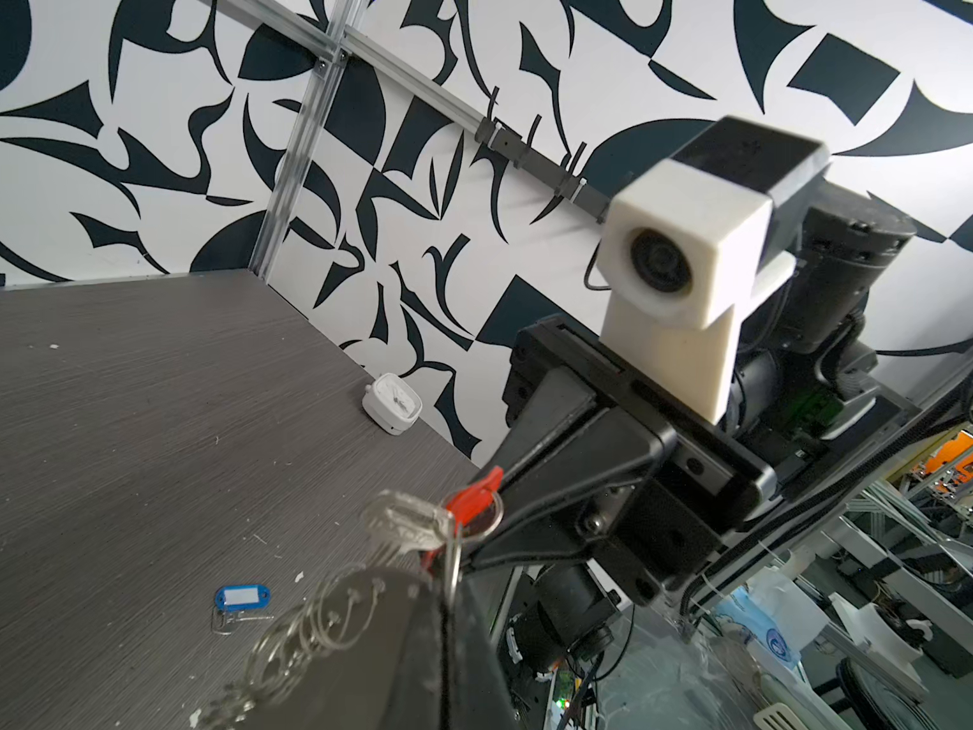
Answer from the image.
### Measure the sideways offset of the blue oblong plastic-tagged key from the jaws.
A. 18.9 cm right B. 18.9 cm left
B. 18.9 cm left

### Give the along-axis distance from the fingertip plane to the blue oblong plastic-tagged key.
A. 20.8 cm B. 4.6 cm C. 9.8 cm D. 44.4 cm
A. 20.8 cm

